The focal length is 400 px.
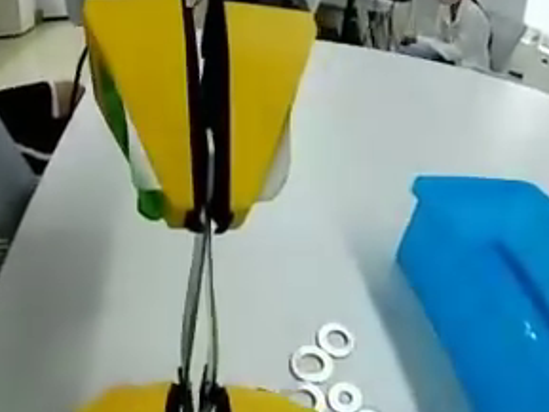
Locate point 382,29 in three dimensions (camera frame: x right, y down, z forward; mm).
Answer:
(677, -1030, 2168)

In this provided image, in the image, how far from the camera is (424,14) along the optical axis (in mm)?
2496

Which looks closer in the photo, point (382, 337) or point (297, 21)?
point (297, 21)

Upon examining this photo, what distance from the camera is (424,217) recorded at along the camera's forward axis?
208 mm

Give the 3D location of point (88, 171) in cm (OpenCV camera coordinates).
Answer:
(-12.9, -2.4, 25.7)

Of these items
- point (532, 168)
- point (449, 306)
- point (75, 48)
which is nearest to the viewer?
point (449, 306)

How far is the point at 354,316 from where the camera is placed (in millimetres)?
198

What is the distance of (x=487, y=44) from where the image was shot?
1.92 m

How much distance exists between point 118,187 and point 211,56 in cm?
19.0

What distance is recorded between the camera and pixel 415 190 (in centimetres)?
21.1

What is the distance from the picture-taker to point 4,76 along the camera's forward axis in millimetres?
2229

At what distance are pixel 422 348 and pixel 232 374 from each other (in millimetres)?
98

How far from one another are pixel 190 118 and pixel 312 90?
1.351 feet

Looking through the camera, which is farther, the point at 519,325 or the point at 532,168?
the point at 532,168

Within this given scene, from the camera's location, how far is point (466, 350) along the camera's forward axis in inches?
6.74

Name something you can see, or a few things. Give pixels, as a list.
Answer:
- blue container [530,319]

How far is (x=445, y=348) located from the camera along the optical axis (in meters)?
0.19

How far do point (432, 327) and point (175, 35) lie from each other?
191 millimetres
